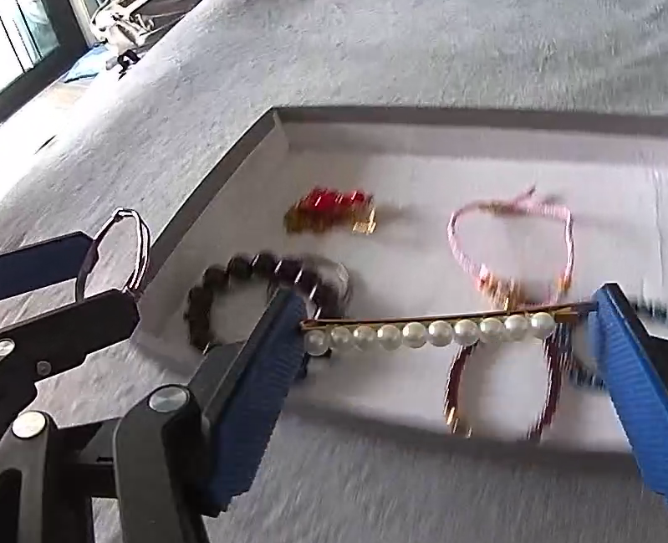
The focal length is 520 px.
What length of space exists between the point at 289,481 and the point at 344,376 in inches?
2.20

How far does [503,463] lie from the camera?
18.5cm

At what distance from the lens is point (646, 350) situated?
3.12 inches

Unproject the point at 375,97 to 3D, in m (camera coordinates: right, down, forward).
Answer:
(0.031, -0.138, 0.393)

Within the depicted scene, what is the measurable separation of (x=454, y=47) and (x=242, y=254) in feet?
0.881

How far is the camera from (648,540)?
0.481 ft

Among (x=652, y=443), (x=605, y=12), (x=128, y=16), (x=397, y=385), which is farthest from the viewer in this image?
(x=128, y=16)

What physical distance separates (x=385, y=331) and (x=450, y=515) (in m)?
0.109

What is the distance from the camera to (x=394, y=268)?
26.9 centimetres

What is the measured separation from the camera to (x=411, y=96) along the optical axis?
0.382m

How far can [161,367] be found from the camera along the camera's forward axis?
26.2cm

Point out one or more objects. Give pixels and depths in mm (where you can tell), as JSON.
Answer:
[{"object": "tray", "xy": [492, 119], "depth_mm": 281}, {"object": "black bead bracelet", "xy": [250, 274]}, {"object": "pink cord bracelet", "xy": [509, 215]}, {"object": "pearl hair pin", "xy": [434, 334], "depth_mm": 113}]

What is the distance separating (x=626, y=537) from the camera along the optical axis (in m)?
0.151

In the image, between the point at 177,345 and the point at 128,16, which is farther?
the point at 128,16

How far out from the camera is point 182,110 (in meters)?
0.450

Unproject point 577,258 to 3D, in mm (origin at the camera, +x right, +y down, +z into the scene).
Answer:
(120, -4, 237)

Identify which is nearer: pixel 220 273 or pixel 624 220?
pixel 624 220

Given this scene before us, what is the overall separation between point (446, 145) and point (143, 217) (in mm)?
222
